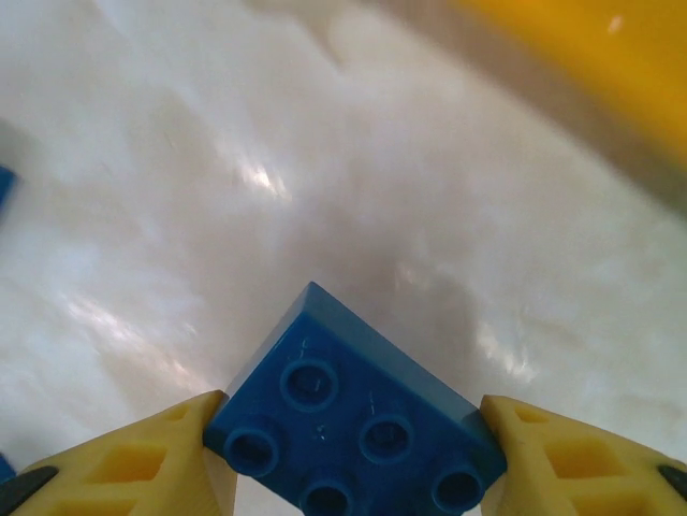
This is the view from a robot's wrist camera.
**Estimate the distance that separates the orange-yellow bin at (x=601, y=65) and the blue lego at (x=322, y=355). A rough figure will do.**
approx. 0.07 m

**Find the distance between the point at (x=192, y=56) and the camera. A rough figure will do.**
approx. 0.11 m

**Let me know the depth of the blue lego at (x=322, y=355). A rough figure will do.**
approx. 0.07 m

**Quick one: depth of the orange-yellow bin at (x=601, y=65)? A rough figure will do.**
approx. 0.08 m

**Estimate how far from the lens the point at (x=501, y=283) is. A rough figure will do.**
approx. 0.11 m

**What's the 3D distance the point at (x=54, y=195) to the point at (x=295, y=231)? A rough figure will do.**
approx. 0.07 m

